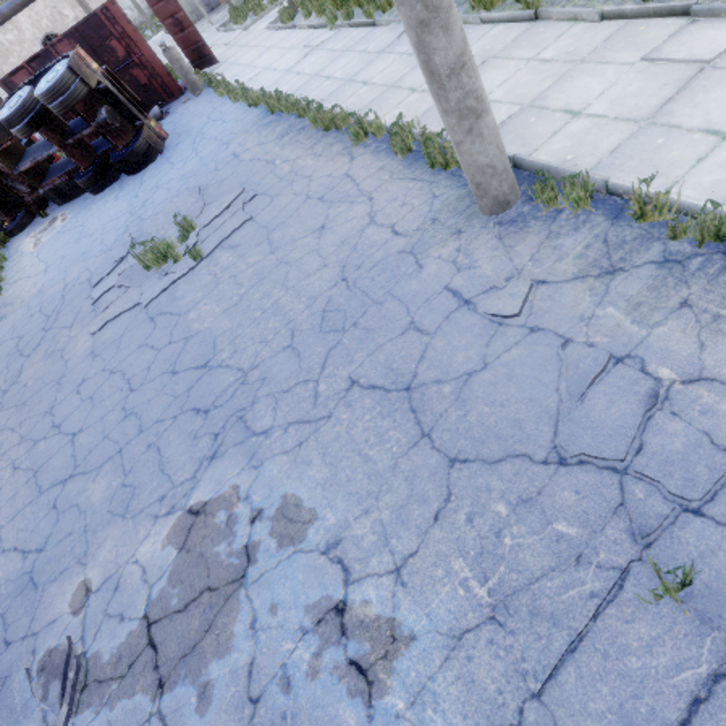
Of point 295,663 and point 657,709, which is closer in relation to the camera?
point 657,709

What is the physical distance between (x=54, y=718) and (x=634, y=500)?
16.4 feet

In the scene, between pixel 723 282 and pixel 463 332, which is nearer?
pixel 723 282

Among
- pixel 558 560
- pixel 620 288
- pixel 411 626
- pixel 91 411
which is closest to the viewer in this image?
pixel 558 560

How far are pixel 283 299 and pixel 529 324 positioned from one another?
360cm

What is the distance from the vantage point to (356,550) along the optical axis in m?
3.96

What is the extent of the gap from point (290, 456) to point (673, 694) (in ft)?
11.8

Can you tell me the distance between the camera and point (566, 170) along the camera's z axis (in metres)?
5.46

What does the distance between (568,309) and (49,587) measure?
593 centimetres

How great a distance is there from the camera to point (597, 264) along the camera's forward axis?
4565mm

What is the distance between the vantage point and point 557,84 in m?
7.06

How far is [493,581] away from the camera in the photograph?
10.6 ft

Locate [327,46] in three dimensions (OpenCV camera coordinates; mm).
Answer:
(-840, -8423, 14690)

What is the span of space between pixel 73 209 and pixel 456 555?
57.3ft

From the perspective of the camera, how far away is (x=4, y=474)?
7.93 m

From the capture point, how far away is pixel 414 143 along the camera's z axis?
8.13 m

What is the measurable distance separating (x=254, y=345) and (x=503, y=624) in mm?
4673

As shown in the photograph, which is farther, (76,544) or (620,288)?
(76,544)

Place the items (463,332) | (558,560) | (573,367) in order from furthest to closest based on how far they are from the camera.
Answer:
(463,332), (573,367), (558,560)

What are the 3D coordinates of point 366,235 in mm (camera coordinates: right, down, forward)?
(85, -1677, 7066)

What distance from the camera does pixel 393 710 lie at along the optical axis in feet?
10.1

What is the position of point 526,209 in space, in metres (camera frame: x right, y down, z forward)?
(1.82, -1.67, 5.64)

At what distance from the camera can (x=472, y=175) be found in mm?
5586
